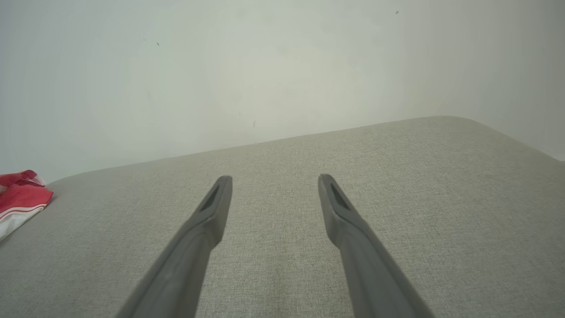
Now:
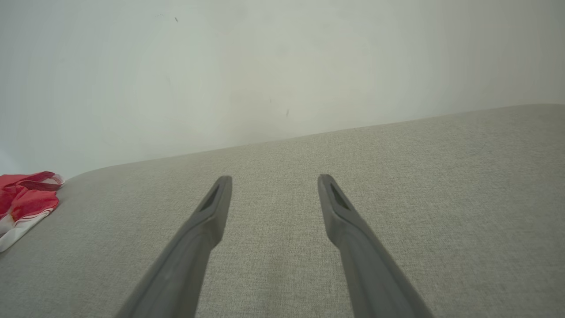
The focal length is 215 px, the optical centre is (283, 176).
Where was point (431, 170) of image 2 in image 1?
[345, 160]
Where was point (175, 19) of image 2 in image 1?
[157, 44]
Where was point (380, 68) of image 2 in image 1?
[325, 89]
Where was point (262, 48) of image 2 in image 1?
[231, 71]
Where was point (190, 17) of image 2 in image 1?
[170, 43]
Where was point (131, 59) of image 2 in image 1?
[114, 75]
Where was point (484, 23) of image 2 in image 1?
[398, 56]
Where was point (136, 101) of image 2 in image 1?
[116, 112]
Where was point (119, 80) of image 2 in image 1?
[101, 93]
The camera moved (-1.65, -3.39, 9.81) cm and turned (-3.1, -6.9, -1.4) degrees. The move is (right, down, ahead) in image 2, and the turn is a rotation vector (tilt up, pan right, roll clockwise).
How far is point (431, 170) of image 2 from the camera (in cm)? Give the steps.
Same point in image 1: (345, 160)
Lens distortion: small
With the camera's turn undone = (345, 160) rotated by (3.1, 6.9, 1.4) degrees = (375, 149)
Shift in x = 375 − 431 = -56 px
Pixels from centre = 375 − 283 = 92 px
Depth = (focal length × move right − pixels from centre × move ahead) / shift = (215 × (-1.65) − 92 × 9.81) / (-56) = (-354.75 − 902.52) / (-56) = -1257.27 / (-56) = 22.5 cm
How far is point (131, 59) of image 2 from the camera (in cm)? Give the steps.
Same point in image 1: (114, 75)
Lens distortion: too large to triangulate
Depth ≈ 50.8 cm
